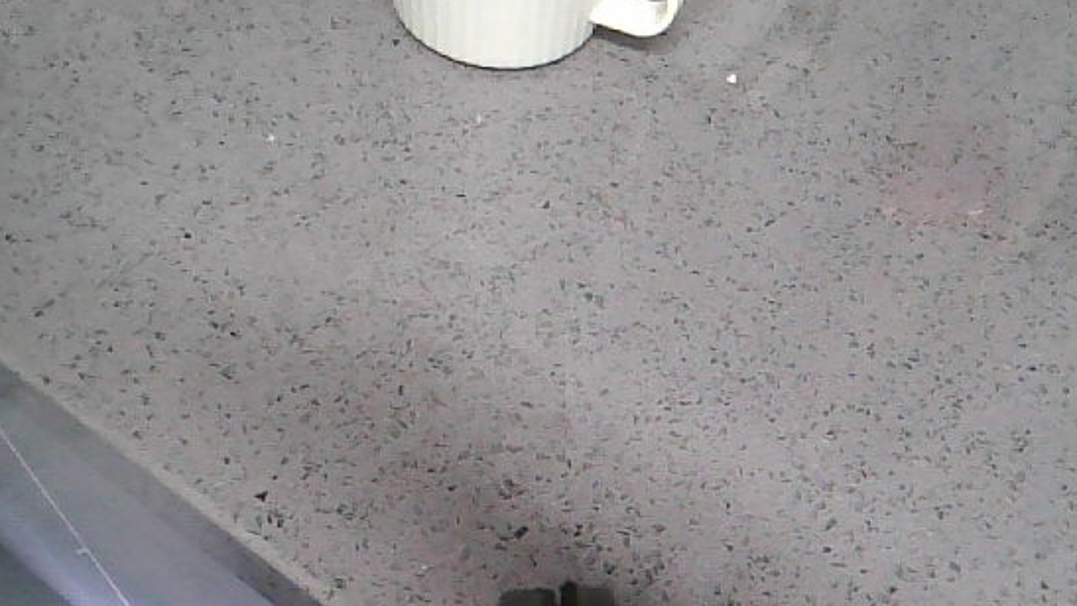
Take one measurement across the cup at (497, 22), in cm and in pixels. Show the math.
True size ≈ 9.0 cm
Edges: (404, 22), (670, 22)
Apparent size = 670 − 404 = 266 px
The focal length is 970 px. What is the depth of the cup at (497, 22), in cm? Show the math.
Distance from the camera = focal length × true size ÷ apparent size = 970 × 9.0 ÷ 266 = 32.8 cm
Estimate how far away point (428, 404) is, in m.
0.26
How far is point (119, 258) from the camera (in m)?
0.28
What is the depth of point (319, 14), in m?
0.34
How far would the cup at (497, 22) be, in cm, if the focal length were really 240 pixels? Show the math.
Distance from the camera = focal length × true size ÷ apparent size = 240 × 9.0 ÷ 266 = 8.1 cm
